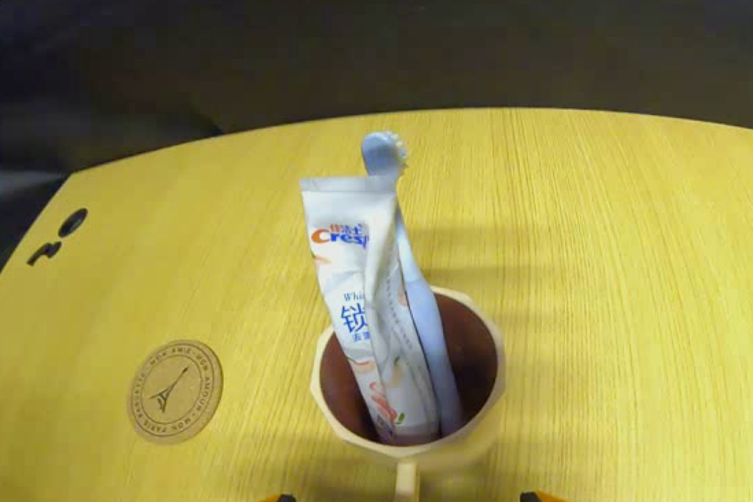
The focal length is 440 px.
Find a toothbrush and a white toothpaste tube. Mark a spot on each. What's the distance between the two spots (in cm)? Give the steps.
Toothbrush: at (419, 314), depth ≈ 17.4 cm
White toothpaste tube: at (364, 301), depth ≈ 16.1 cm
Offset in the image plane ≈ 2.2 cm
Depth offset = 17.4 − 16.1 = 1.3 cm
Total distance = √(offset in the image plane² + depth offset²) = √(2.2² + 1.3²) = 2.6 cm
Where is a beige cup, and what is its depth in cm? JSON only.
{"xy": [477, 420], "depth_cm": 15.0}
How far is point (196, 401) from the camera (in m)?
0.290
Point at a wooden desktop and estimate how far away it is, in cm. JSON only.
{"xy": [686, 355], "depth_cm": 23.6}
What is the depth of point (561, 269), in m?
0.292
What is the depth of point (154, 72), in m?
0.332
